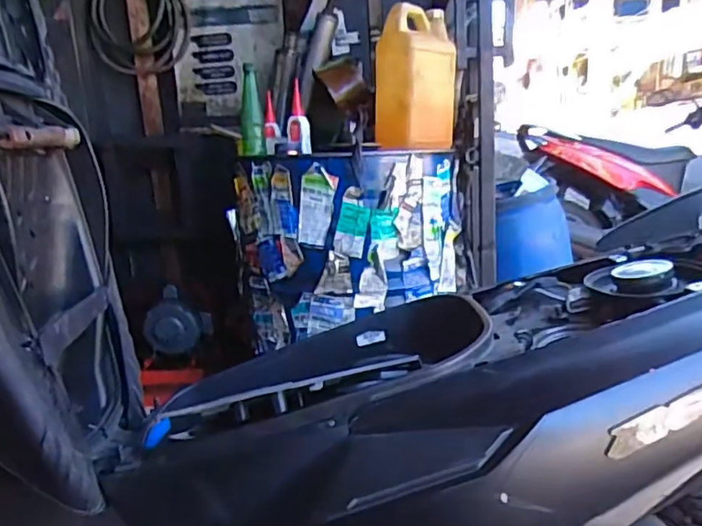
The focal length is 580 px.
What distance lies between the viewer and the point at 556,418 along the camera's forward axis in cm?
40.7

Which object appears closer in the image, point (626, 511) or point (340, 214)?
point (626, 511)

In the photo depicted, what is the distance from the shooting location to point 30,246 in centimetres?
57.1

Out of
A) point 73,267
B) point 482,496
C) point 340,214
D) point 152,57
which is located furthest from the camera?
point 152,57

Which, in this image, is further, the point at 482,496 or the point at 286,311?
the point at 286,311

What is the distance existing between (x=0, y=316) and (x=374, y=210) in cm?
89.3

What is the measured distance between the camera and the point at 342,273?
1294 mm

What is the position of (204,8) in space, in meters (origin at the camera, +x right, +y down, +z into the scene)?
(-0.424, -0.735, 1.760)

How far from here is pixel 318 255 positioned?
1295mm

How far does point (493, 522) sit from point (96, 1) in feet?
5.87

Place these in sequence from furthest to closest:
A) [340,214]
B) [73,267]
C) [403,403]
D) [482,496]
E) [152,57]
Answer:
[152,57] > [340,214] > [73,267] > [403,403] > [482,496]

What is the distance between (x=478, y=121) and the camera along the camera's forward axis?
148.0 cm

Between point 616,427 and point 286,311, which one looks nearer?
point 616,427

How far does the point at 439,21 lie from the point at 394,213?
0.44 m

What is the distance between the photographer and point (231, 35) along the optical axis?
1.73m

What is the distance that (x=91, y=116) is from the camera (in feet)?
5.67

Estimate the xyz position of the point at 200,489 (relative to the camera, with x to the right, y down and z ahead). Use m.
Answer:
(-0.130, 0.197, 0.492)

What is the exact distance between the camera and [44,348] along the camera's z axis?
0.49 metres

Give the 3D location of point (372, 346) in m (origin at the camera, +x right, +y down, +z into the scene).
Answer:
(0.025, 0.097, 0.663)

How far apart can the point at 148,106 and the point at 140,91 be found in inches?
1.86

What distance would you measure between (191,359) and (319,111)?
2.506ft

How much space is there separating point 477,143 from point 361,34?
543mm

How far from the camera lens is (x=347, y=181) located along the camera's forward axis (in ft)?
4.12
